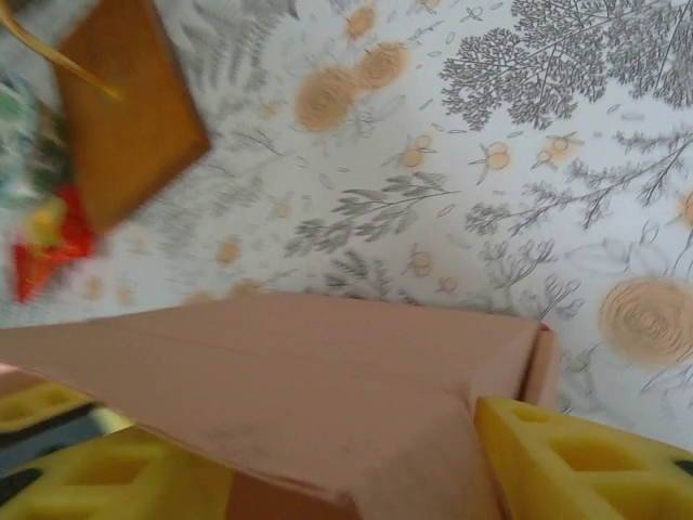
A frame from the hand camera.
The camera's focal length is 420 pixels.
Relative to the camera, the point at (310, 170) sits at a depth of 273 mm.
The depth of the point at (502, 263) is 214 mm.
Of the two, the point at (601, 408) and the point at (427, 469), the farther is the point at (601, 408).
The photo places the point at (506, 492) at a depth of 78 mm.
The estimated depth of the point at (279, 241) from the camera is 274 mm.
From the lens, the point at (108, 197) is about 326 mm away.
